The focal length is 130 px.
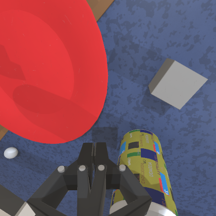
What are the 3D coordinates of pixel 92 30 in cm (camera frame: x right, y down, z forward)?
(-1.7, -8.4, 14.6)

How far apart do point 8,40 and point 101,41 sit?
142mm

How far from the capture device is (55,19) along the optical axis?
0.161 meters

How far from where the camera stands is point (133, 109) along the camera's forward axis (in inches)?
7.74

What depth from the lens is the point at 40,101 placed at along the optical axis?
8.58 inches

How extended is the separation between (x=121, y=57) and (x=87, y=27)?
0.053 meters

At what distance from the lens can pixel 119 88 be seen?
188 mm

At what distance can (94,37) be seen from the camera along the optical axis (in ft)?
0.487

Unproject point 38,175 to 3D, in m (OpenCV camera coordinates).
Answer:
(-0.193, 0.190, 0.329)

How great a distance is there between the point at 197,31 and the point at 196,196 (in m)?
0.293

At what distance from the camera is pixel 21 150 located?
0.972 ft

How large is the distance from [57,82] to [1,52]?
9.4cm

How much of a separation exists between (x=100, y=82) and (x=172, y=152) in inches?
6.69

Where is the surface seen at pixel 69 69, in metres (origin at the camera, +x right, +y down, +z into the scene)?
(-0.055, -0.054, 0.185)

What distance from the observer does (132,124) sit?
0.208 metres

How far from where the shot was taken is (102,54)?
152 mm

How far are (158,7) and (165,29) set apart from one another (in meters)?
0.022

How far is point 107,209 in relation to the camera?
0.333 meters
